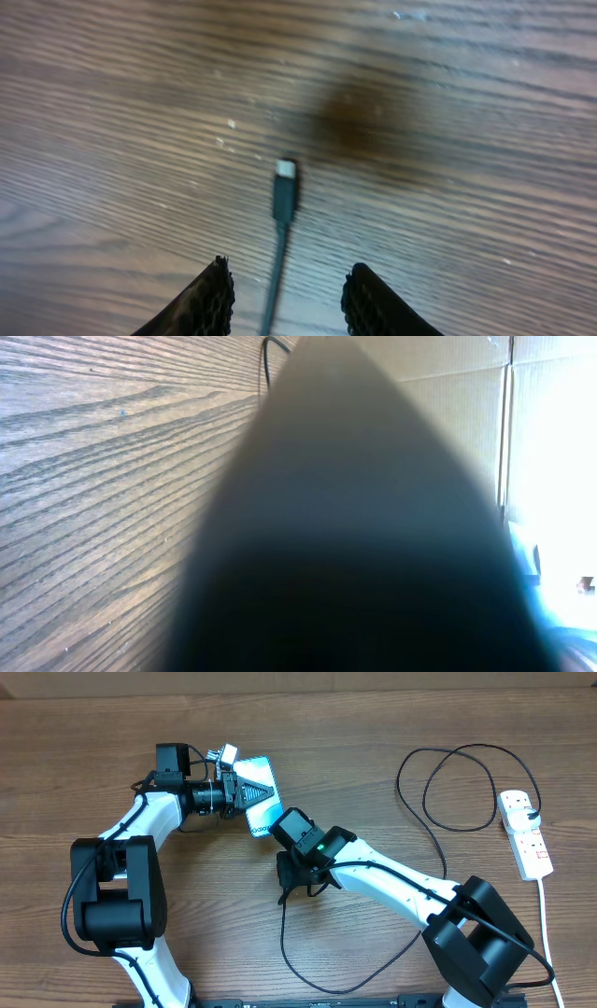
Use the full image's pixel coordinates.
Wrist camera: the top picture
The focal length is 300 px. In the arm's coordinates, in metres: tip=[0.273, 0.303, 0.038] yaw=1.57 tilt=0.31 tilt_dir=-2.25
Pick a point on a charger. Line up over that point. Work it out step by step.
Charger: pixel (281, 232)
Going straight down, the gripper lands at: (321, 220)
Gap right in the picture ~ -0.019 m
Gap up in the picture ~ -0.007 m
Picture right, in the arm's axes = (cos(yaw), sin(yaw)) = (cos(1.57), sin(1.57)) = (0.001, 1.000)
Picture up, in the arm's axes = (-sin(yaw), cos(yaw)) = (-1.000, 0.001)
Move = gap right * picture right + gap up * picture up = -0.019 * (0.001, 1.000) + (-0.007) * (-1.000, 0.001) = (0.007, -0.019) m
New position = tip + move = (0.273, 0.303) + (0.007, -0.019) = (0.280, 0.284) m
Length of the move = sqrt(0.007**2 + (-0.019)**2) = 0.02025 m
Already lined up (within 0.02 m)? 0.02025 >= 0.02, so no
